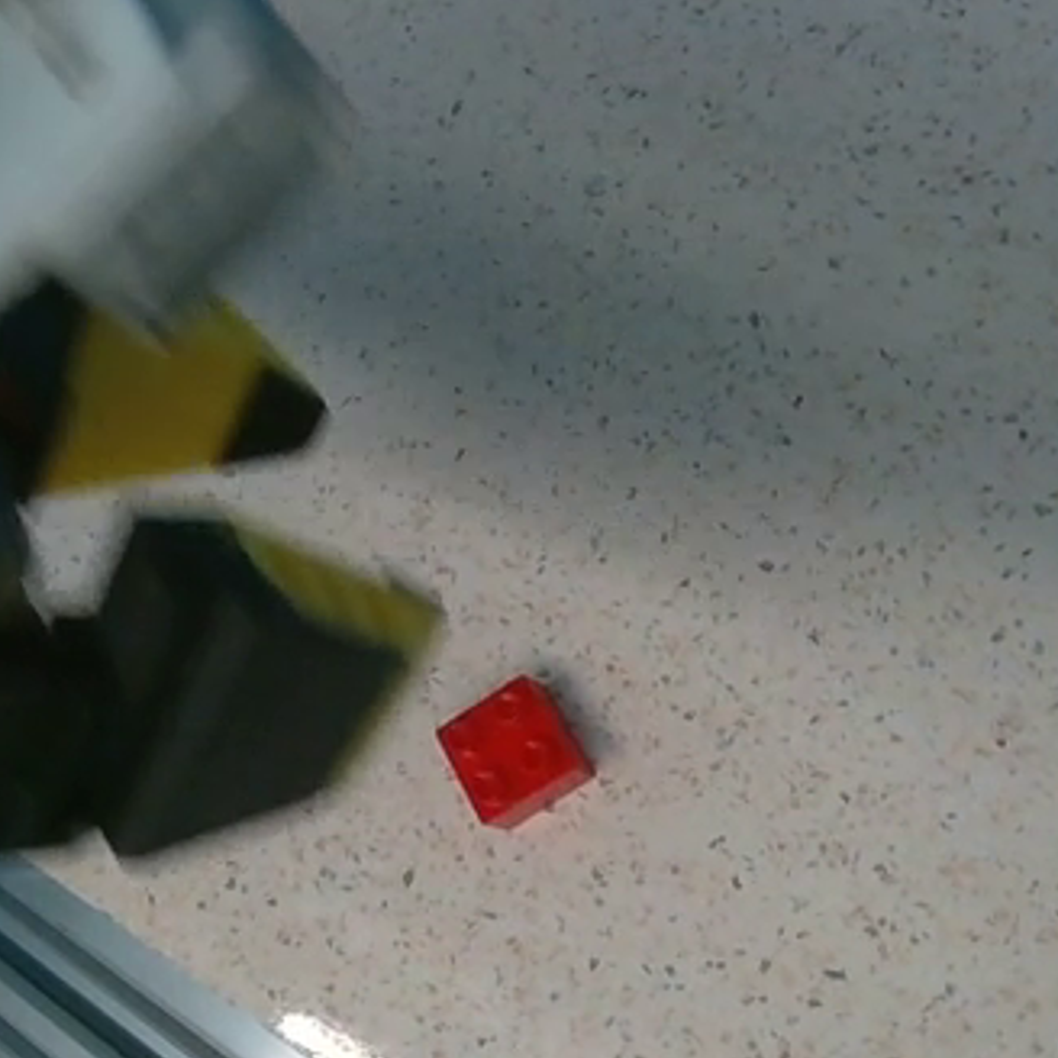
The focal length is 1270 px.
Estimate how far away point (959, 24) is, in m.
0.357
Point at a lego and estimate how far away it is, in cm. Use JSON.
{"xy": [514, 749], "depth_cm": 35.1}
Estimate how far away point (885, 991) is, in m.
0.317
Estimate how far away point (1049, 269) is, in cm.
33.3
